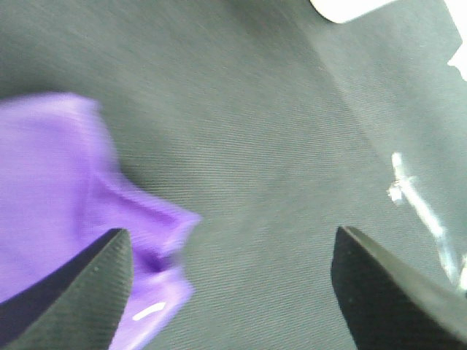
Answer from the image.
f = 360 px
How much farther forward along the approach axis is the towel seen at x=58, y=190 than the fingertips? [centimeters]
11.0 centimeters
I'm aiming for the towel seen at x=58, y=190: left or right from here?
left
